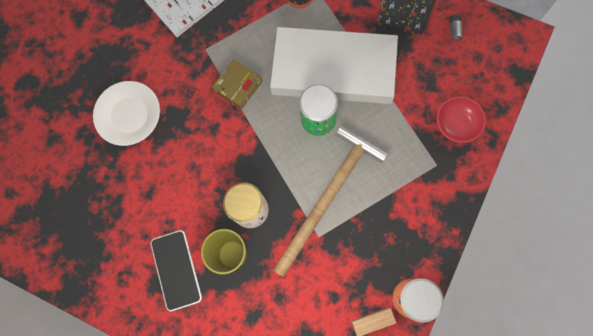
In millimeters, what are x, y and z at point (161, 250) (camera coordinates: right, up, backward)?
(-272, -166, -1039)

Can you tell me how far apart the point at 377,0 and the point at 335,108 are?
32.3 cm

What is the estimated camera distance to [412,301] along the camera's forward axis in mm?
897

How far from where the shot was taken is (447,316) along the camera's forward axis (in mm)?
1690

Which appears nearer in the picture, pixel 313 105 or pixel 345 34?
pixel 313 105

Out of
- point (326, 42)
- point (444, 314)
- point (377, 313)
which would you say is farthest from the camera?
point (444, 314)

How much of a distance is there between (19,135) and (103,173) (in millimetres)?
211

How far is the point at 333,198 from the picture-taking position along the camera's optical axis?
103.8 cm

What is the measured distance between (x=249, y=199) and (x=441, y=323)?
1.028 meters

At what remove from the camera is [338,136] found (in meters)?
1.067

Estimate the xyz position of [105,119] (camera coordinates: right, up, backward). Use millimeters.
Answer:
(-407, 104, -1105)

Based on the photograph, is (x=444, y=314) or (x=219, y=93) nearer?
(x=219, y=93)

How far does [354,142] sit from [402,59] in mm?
220

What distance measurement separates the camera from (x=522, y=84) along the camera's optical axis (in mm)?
1088

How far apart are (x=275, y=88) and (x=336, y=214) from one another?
287mm

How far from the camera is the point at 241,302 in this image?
1.017m

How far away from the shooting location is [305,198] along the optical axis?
3.465ft

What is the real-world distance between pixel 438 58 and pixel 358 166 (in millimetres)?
294

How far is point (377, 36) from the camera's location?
1078 mm

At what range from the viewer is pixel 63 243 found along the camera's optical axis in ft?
3.476

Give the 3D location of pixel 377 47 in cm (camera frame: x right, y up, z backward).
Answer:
(16.8, 24.9, -107.3)

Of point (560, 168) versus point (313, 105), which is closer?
point (313, 105)

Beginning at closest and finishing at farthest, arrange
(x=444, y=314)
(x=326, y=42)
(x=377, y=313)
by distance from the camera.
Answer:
(x=377, y=313) < (x=326, y=42) < (x=444, y=314)
